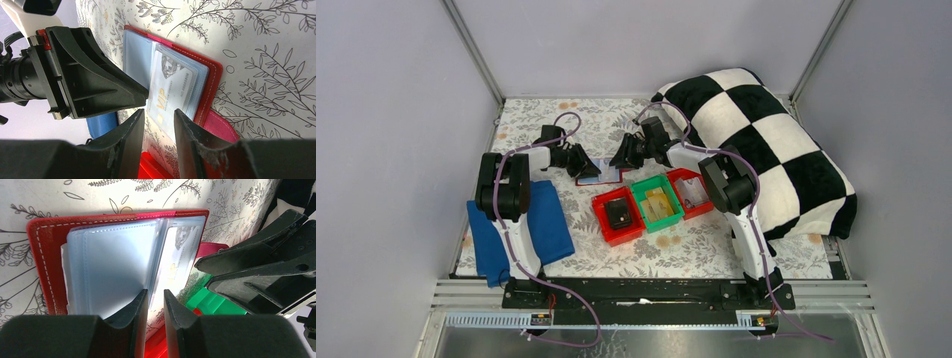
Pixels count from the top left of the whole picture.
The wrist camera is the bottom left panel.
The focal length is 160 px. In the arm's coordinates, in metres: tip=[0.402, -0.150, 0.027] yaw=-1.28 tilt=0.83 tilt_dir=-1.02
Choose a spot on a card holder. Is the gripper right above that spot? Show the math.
Card holder: at (42, 258)
Where the gripper would land: (152, 287)
Error right in the picture ≈ -0.068 m
Error up in the picture ≈ 0.066 m
Picture right, in the arm's axes = (cos(yaw), sin(yaw)) = (cos(-1.28), sin(-1.28)) = (0.287, -0.958)
Picture up, in the arm's axes = (-sin(yaw), cos(yaw)) = (0.958, 0.287)
Move = error right × picture right + error up × picture up = -0.068 × (0.287, -0.958) + 0.066 × (0.958, 0.287) = (0.044, 0.084) m
Target = tip + move = (0.402, -0.150) + (0.044, 0.084) = (0.446, -0.066) m
Distance to move = √(0.044² + 0.084²) = 0.095 m
Lined up (within 0.02 m)? 0.095 ≥ 0.02, so no
